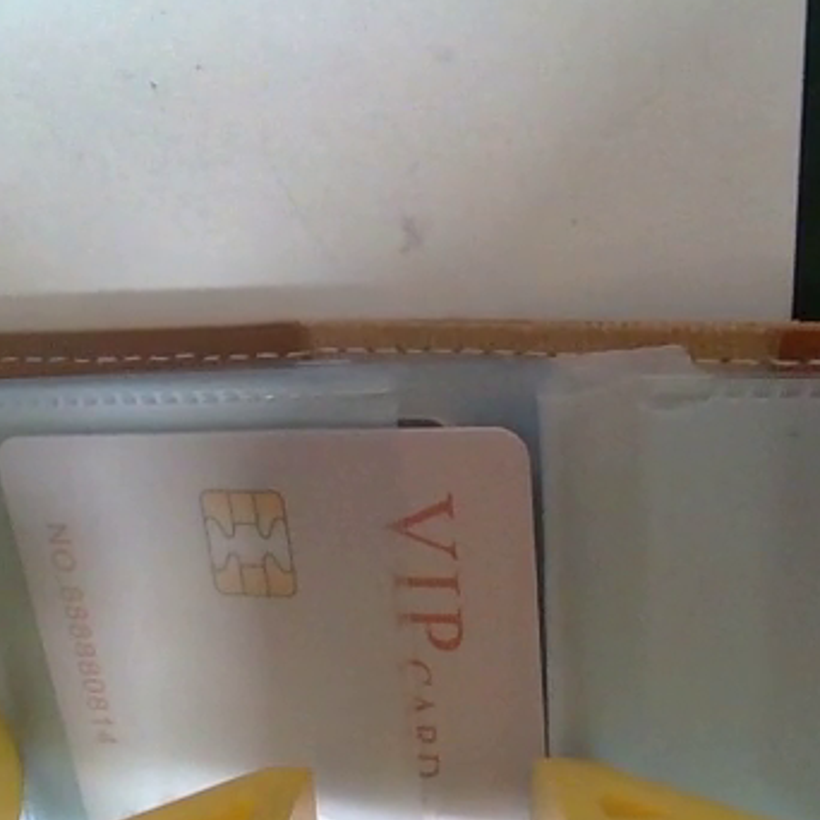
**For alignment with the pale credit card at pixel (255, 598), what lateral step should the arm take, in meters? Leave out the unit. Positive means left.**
0.017

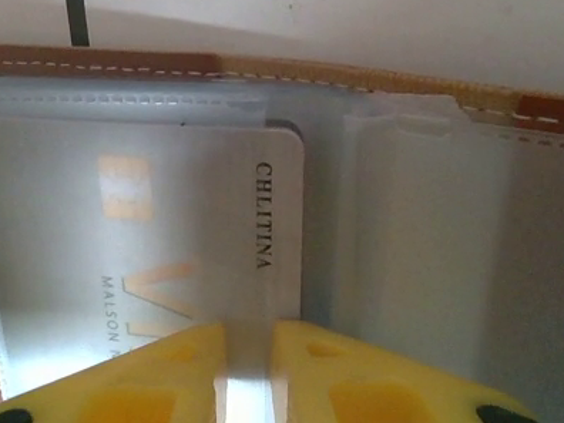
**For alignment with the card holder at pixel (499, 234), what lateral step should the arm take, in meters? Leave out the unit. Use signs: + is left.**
-0.036

